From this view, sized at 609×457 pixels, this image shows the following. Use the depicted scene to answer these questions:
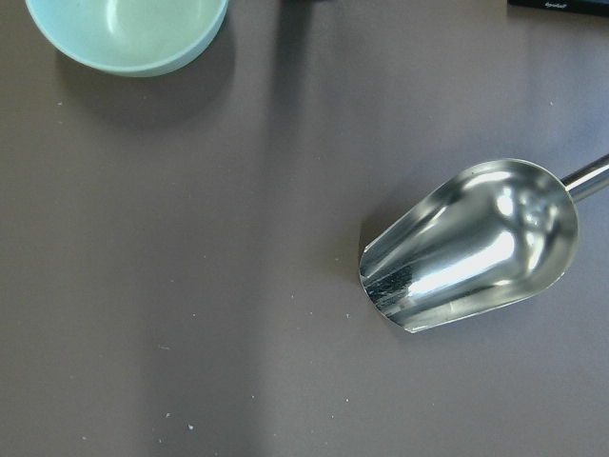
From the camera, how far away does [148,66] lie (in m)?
0.282

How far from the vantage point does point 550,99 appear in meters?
0.340

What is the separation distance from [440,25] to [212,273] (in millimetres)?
259

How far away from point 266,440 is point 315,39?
306 mm

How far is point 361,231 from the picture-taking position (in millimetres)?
335

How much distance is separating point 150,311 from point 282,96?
7.51 inches

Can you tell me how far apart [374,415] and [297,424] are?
5.8cm

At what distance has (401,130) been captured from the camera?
0.338 metres

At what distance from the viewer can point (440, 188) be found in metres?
0.314

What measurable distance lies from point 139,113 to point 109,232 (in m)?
0.093

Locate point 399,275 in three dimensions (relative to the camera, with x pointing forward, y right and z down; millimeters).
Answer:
(322, 68, 36)

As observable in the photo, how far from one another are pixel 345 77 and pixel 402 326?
0.634ft

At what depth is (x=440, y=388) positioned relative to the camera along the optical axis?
33.2cm

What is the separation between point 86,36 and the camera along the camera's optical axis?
0.308 meters

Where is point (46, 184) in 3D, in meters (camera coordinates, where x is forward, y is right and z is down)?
(0.332, -0.196, -0.032)

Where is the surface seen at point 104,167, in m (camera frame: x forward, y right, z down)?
(0.333, -0.153, -0.045)

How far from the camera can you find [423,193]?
1.104 feet

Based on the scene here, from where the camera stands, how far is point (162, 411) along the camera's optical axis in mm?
328
